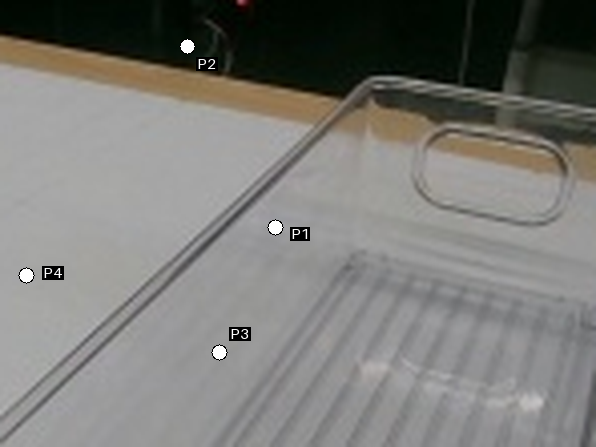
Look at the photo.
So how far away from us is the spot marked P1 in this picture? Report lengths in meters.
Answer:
~0.264m
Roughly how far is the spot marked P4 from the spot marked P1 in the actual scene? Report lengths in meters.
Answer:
~0.123m
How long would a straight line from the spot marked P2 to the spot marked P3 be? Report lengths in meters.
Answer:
~1.945m
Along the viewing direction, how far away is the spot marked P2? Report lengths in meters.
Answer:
~2.120m
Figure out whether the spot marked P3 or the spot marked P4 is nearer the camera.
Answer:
the spot marked P3
